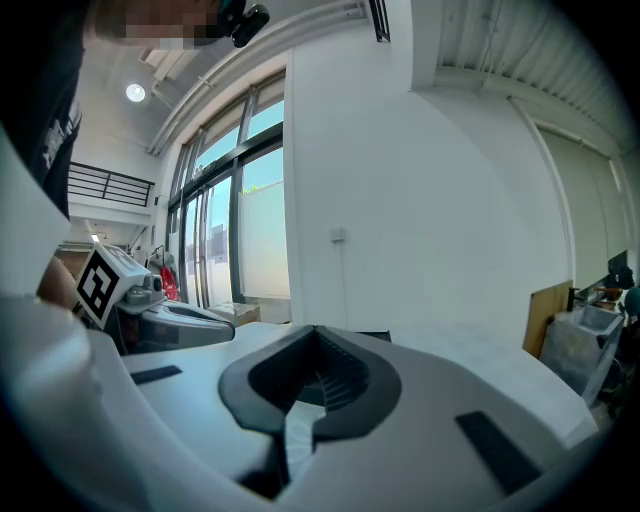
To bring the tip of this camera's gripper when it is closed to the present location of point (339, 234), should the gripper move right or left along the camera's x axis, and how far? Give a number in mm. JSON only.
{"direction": "right", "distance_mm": 126}

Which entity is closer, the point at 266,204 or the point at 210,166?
the point at 266,204

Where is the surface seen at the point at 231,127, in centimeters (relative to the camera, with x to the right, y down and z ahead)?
(-153.2, -218.7, 193.9)

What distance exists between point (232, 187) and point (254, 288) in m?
1.27

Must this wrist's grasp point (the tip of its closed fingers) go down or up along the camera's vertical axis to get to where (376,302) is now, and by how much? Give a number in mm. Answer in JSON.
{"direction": "down", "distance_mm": 231}

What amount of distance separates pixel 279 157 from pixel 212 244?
143.5 centimetres

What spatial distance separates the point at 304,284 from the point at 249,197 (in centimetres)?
129.7

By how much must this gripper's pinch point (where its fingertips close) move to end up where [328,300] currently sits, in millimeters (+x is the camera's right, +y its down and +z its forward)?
(60, 242, 822)

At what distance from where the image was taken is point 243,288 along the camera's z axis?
162.3 centimetres

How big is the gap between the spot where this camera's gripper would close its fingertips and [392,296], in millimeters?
830

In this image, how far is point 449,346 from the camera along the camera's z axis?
1.175ft

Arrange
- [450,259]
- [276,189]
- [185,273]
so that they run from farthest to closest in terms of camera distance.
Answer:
[185,273], [276,189], [450,259]

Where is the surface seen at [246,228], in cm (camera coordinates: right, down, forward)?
(-83.9, -28.8, 161.6)

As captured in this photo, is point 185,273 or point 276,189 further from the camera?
point 185,273

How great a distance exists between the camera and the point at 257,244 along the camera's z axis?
1.55 m

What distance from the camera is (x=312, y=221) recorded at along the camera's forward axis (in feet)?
3.22

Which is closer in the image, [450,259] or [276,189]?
[450,259]

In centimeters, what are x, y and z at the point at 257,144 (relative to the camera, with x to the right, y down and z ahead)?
(-75.0, -131.1, 150.9)

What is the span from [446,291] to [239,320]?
4.638 ft

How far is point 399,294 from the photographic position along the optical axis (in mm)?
784

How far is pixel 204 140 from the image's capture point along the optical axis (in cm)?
228.1

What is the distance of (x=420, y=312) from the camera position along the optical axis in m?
0.73

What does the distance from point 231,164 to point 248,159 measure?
29.0 centimetres

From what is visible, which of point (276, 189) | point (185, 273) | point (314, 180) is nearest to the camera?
point (314, 180)

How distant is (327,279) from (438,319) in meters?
0.71

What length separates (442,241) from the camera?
706 millimetres

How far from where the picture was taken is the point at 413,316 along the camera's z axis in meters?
0.75
